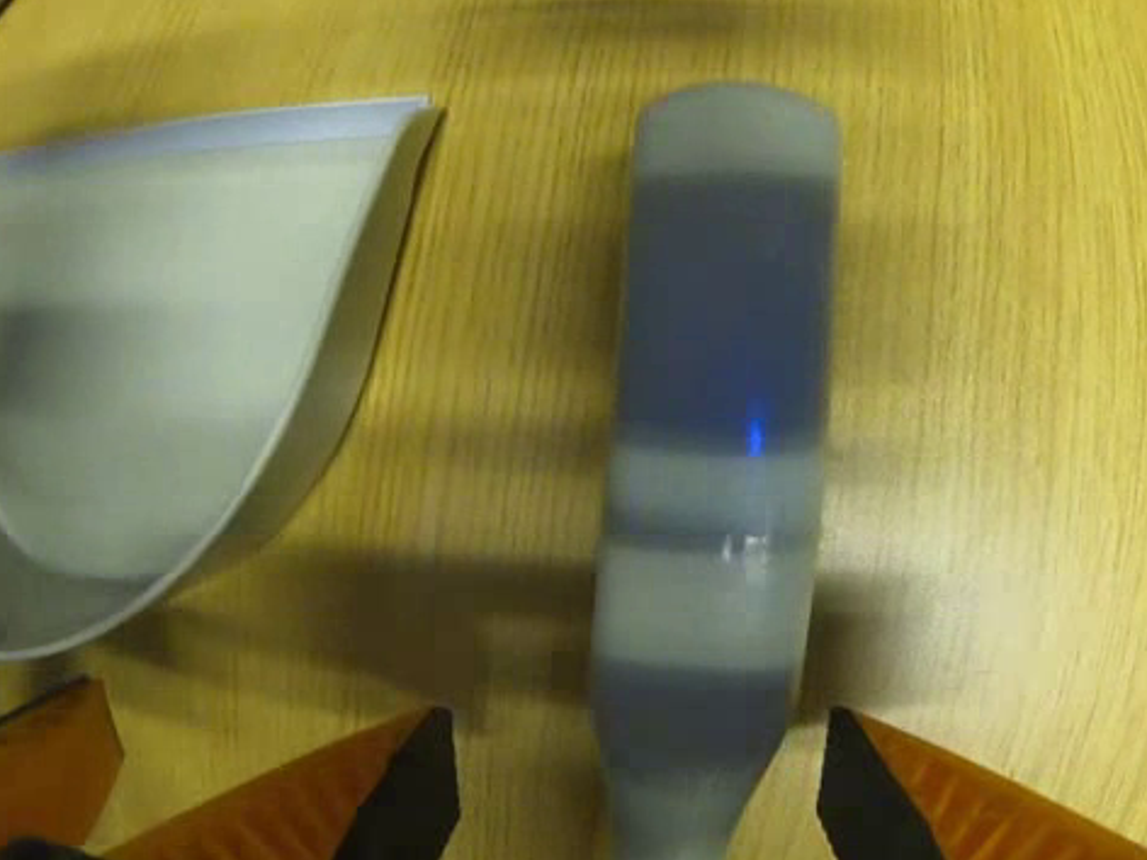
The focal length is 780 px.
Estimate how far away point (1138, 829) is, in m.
0.153
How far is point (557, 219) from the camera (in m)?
0.183
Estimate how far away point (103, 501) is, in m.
0.190
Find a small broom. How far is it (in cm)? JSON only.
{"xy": [722, 375], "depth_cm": 13.5}
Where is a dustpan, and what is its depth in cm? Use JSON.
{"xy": [120, 375], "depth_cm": 19.2}
